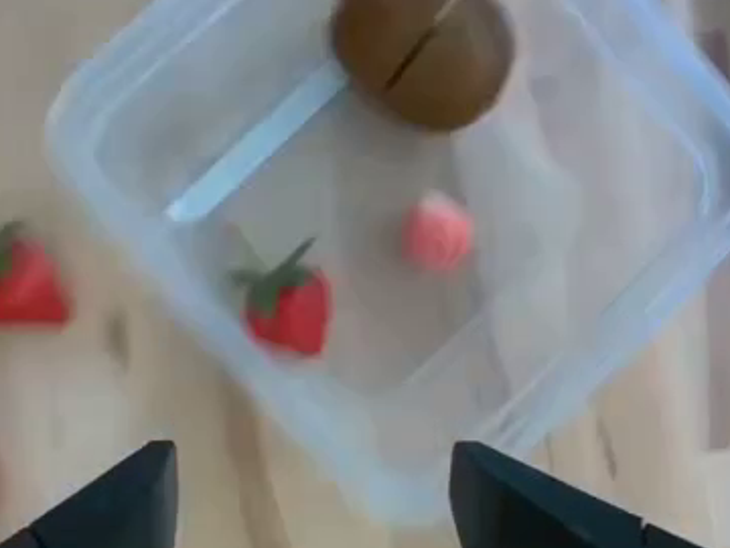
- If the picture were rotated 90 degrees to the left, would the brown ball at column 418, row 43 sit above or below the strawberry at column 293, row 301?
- above
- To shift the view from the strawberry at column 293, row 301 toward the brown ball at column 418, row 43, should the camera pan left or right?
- right
